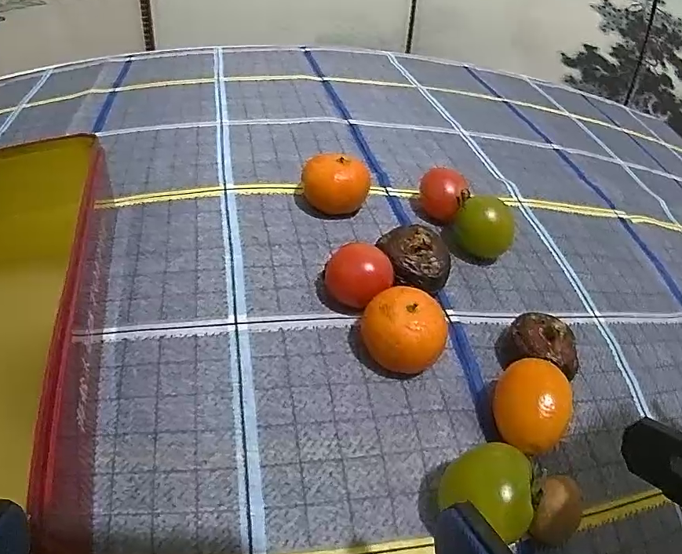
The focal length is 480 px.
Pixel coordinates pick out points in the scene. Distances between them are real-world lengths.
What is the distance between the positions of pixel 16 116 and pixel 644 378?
1.770 feet

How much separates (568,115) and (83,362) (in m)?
0.580

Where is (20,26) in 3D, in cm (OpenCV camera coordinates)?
(-63.4, -58.9, 77.5)

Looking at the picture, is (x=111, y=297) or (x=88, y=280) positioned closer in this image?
(x=88, y=280)

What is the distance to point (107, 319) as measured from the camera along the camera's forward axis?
20.3 cm

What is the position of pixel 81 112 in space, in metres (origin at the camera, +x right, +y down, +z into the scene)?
(-0.223, -0.160, 0.374)

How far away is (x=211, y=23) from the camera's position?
30.98 inches

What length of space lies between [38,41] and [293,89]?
76.4 centimetres

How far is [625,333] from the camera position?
25.2 cm

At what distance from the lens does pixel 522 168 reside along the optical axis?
378mm

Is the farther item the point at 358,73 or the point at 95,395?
the point at 358,73

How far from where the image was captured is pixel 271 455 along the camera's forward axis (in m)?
0.167

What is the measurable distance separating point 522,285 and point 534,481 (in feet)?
0.449

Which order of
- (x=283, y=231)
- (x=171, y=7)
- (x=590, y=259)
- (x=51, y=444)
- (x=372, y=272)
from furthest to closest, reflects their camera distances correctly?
(x=171, y=7)
(x=590, y=259)
(x=283, y=231)
(x=372, y=272)
(x=51, y=444)

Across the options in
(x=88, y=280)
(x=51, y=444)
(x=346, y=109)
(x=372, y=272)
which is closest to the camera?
(x=51, y=444)

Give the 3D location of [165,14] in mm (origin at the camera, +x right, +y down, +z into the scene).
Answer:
(-283, -497, 752)

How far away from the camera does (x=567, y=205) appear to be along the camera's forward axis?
34.6 centimetres

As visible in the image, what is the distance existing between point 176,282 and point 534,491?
18.4 cm

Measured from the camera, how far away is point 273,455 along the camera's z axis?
6.58 inches

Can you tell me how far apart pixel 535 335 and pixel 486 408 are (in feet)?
0.133

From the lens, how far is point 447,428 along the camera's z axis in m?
0.186

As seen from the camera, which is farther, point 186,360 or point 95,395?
point 186,360

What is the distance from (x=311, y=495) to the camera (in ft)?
0.518
